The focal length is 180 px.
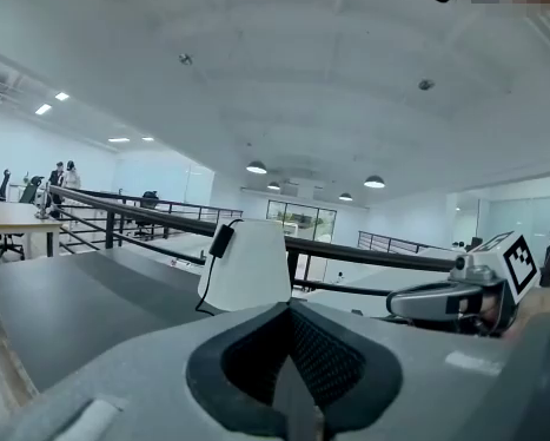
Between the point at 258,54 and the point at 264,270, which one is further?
the point at 258,54

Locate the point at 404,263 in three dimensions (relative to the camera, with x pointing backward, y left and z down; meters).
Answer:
(-0.807, -0.697, 0.239)

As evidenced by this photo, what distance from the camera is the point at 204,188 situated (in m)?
5.298

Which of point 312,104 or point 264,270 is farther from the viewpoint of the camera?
point 312,104

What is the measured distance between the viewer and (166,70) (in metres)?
2.228

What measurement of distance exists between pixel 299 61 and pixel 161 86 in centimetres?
232.5

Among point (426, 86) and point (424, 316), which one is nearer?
point (424, 316)

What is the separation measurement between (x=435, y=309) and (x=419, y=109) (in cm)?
395.7

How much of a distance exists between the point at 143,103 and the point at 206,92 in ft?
4.841

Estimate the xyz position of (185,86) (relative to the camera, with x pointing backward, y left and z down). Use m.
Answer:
(-2.755, 1.755, -2.517)

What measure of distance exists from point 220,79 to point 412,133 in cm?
419.2

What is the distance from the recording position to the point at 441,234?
3009 mm

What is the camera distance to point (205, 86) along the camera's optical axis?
305.7 centimetres

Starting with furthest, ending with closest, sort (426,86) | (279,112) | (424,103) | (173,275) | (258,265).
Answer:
1. (279,112)
2. (424,103)
3. (426,86)
4. (173,275)
5. (258,265)

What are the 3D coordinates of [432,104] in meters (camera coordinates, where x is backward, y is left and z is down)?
(-2.098, -2.751, -2.082)

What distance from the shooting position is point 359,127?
3476 millimetres

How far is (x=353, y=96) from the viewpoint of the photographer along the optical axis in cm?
264.7

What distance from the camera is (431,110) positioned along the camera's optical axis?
2224 millimetres

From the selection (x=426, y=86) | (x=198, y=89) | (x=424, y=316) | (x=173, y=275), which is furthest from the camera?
(x=198, y=89)

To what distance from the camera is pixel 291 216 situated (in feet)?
20.595

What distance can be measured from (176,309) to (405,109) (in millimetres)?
4144

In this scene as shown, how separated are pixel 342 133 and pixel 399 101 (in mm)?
1607

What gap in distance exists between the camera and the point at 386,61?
1742 millimetres
